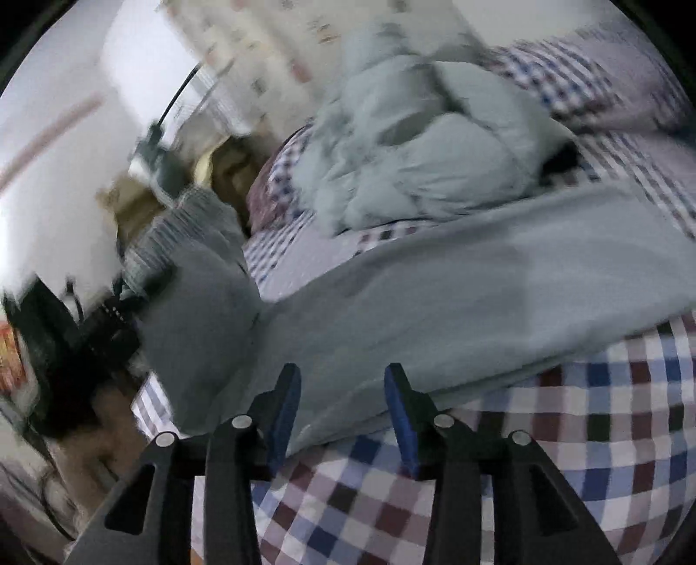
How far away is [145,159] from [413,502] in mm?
1745

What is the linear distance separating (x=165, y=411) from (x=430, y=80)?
31.17 inches

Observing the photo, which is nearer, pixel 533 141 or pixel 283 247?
pixel 533 141

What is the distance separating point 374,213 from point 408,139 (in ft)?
0.503

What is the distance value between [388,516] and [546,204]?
1.399 feet

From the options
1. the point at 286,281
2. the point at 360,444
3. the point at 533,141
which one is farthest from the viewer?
the point at 286,281

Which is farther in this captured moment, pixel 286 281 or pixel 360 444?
pixel 286 281

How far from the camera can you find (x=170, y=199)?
111.2 centimetres

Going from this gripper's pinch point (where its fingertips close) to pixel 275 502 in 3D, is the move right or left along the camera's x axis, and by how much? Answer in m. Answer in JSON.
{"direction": "left", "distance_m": 0.069}

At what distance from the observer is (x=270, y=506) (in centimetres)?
20.2

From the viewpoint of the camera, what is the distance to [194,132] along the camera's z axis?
1.197 meters

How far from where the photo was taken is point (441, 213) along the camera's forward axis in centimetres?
38.8

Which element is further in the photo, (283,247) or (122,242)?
(122,242)

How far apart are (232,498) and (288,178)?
0.859m

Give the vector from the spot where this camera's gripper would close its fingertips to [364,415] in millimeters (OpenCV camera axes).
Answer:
(17, 63, 90)

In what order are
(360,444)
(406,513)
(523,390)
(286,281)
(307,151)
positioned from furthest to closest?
(307,151) > (286,281) > (360,444) > (523,390) > (406,513)

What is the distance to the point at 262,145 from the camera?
1278 millimetres

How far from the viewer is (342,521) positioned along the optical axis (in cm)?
16.6

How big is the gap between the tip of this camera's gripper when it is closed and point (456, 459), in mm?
78

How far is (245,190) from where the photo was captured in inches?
48.17

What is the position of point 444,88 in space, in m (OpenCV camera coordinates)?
(0.176, -0.368, 0.330)

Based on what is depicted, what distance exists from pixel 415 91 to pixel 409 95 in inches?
0.50

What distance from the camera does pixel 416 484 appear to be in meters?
0.166

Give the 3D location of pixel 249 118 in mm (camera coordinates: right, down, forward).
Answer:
(-520, -1006, 1157)

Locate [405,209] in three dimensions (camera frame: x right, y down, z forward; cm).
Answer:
(10.5, -15.5, 42.6)

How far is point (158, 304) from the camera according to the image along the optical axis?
22.1cm

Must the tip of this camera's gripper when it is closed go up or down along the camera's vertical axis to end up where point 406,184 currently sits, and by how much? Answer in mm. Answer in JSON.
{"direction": "up", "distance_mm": 222}
